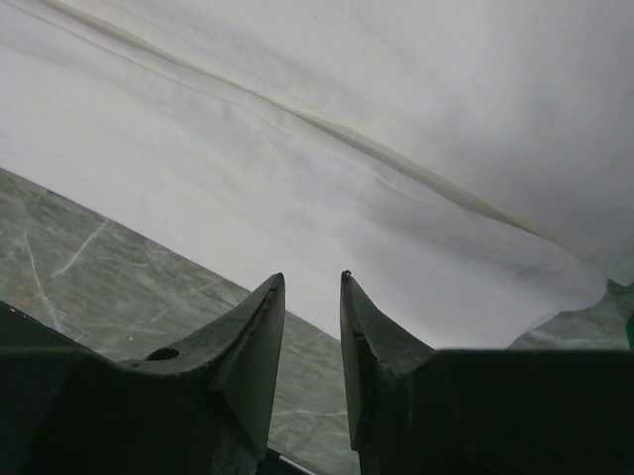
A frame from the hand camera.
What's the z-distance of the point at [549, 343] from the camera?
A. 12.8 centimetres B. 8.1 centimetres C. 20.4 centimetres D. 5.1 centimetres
C. 20.4 centimetres
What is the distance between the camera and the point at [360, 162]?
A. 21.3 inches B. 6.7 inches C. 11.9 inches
B. 6.7 inches
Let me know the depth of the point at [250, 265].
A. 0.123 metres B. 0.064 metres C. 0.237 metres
C. 0.237 metres
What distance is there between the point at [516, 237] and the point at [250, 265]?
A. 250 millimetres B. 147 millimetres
B. 147 millimetres
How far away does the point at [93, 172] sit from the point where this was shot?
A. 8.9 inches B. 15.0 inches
A. 8.9 inches
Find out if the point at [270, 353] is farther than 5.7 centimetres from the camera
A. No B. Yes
B. Yes
